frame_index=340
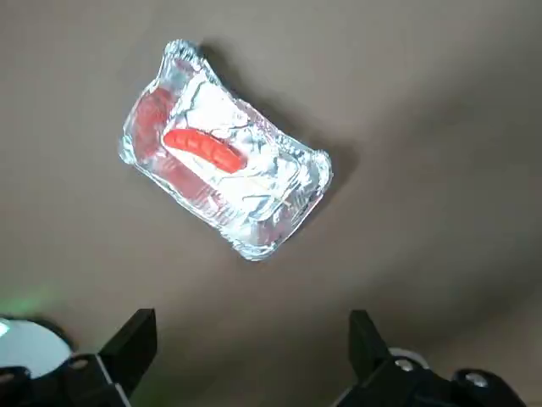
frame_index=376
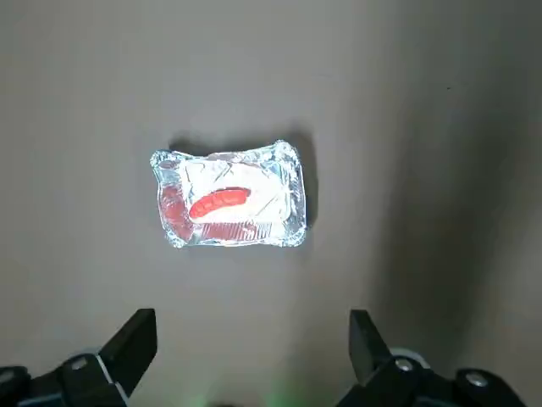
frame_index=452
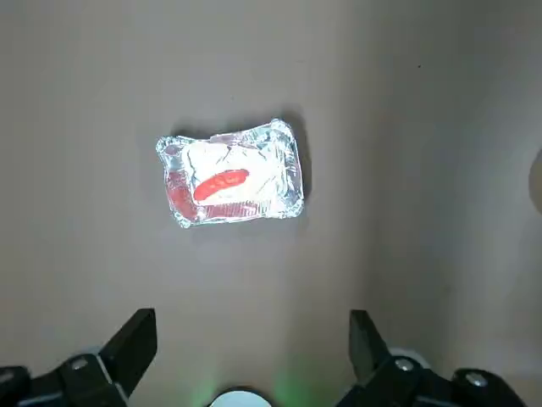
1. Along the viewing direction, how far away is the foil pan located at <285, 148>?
Somewhere near 534mm.
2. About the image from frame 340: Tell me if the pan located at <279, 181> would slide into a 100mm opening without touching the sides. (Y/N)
N
